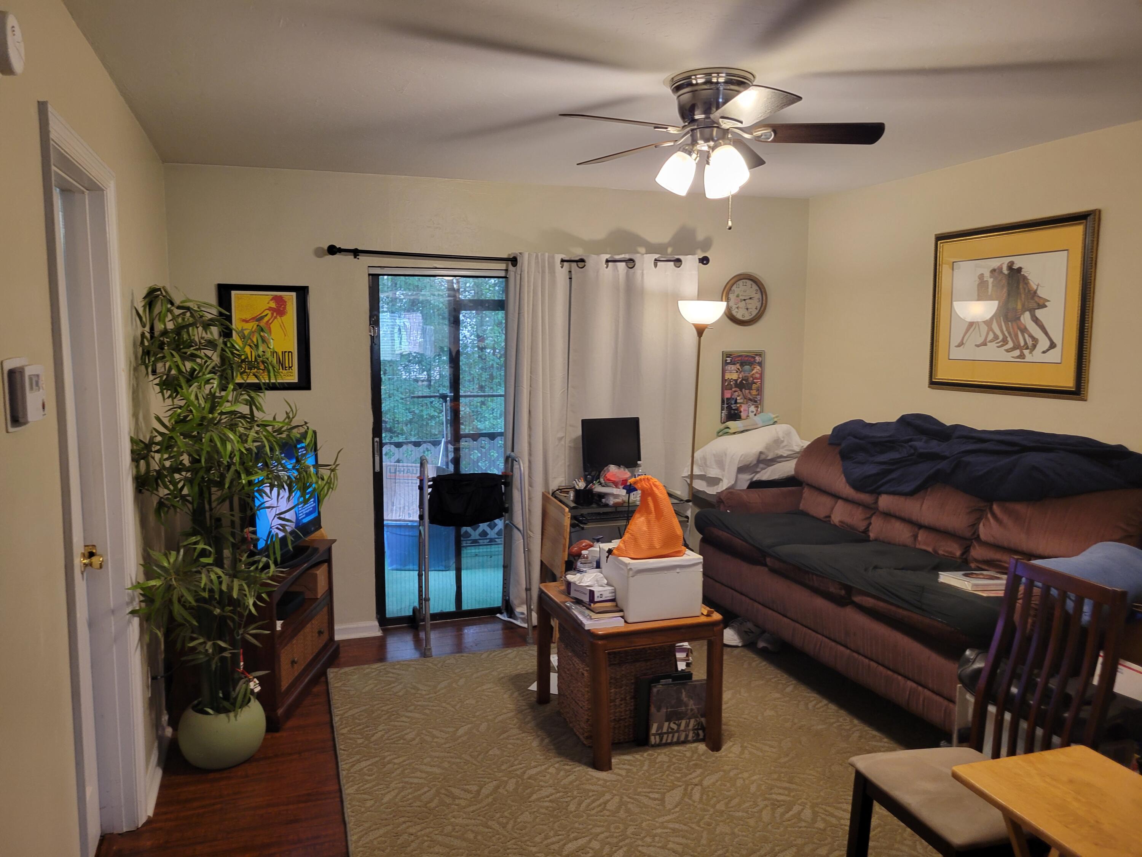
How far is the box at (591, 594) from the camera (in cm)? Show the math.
Edge pixels: (568, 592), (615, 596)
Real span: about 18.3 cm
Span in pixels = sqrt((615 - 568)^2 + (596 - 592)^2) = 47 px
Focal length: about 860 px
Depth = focal length * real span / span in pixels = 860 * 18.3 / 47 = 334.9 cm
